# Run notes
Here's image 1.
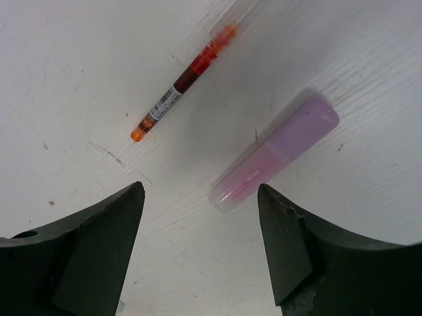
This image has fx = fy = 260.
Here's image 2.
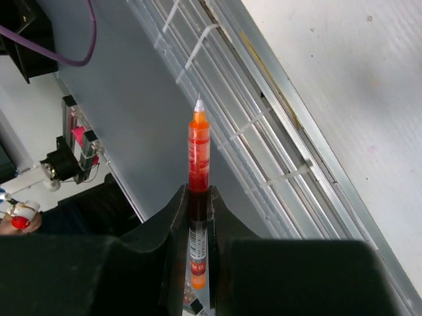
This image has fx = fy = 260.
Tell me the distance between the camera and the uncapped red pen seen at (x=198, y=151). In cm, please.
11.8
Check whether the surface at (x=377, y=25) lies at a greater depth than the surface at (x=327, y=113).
No.
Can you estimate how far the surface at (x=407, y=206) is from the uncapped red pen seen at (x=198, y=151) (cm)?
17.5
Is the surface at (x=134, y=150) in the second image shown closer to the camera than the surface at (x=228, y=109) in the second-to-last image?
No.
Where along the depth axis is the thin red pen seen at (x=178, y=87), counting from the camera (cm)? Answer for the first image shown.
17.8
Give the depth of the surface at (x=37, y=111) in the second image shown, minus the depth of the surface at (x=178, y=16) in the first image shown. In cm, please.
177.9
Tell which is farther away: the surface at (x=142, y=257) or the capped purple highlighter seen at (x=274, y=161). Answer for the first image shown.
surface at (x=142, y=257)
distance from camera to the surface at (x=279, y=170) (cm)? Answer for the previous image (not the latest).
19.5
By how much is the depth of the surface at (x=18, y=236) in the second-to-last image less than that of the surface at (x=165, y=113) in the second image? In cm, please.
30.7
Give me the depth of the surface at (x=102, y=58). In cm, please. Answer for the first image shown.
18.7
